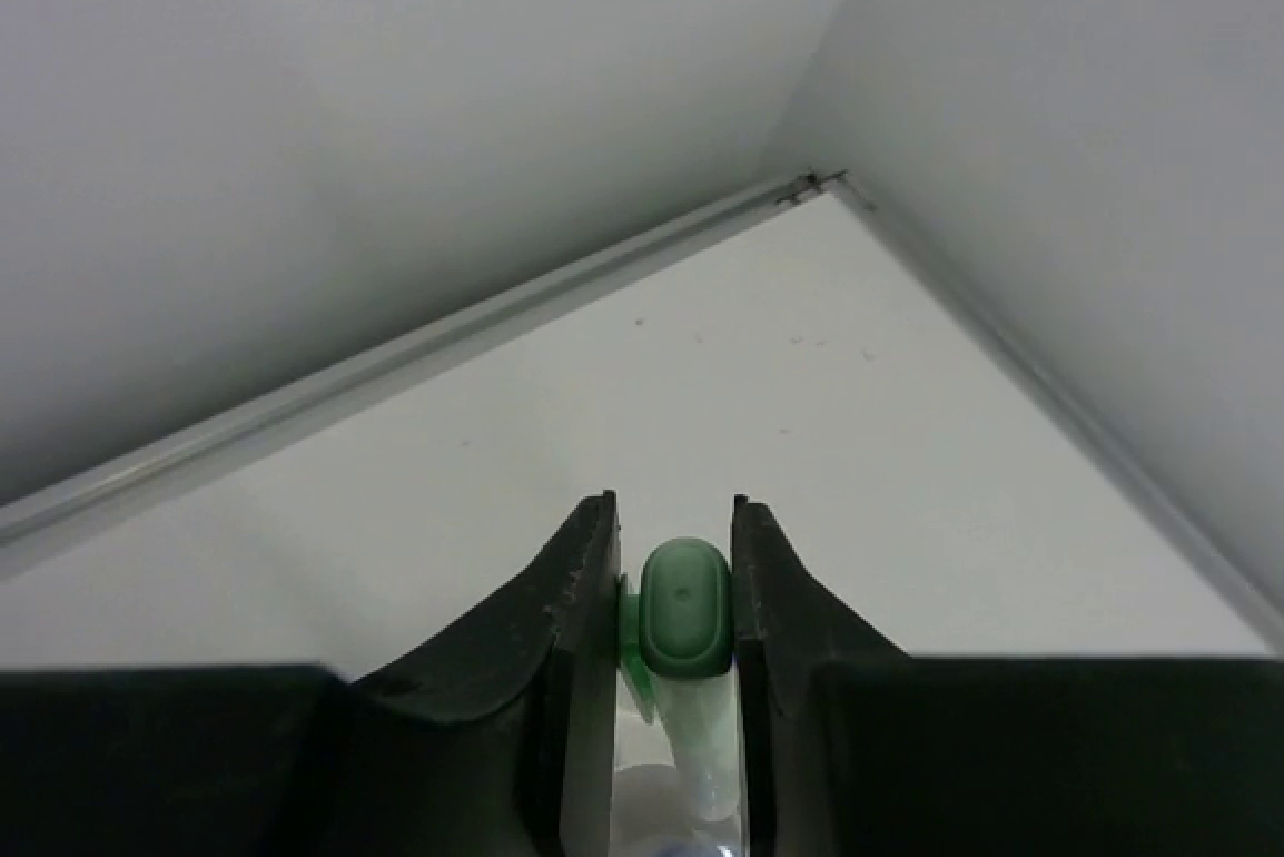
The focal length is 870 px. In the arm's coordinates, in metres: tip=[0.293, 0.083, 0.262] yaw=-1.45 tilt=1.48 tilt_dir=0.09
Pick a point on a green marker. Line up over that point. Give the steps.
Green marker: pixel (684, 604)
Spot straight below the gripper: (470, 805)
Gap right in the image ≈ -0.005 m (measured in the arm's xy plane; from this camera angle, the point appears right of the landing spot)
Gap up in the image ≈ -0.022 m (measured in the arm's xy plane; from this camera angle, the point appears above the landing spot)
Image right, in the arm's axes = (cos(yaw), sin(yaw)) = (cos(-1.45), sin(-1.45)) = (0.121, -0.993)
Image up, in the arm's axes = (-sin(yaw), cos(yaw)) = (0.993, 0.121)
Move = gap right × image right + gap up × image up = -0.005 × (0.121, -0.993) + (-0.022) × (0.993, 0.121) = (-0.022, 0.002) m
Target = tip + move = (0.293, 0.083) + (-0.022, 0.002) = (0.271, 0.085) m
Distance to move = √((-0.022)² + 0.002²) = 0.022 m
Lined up already (within 0.02 m)? 0.022 ≥ 0.02, so no
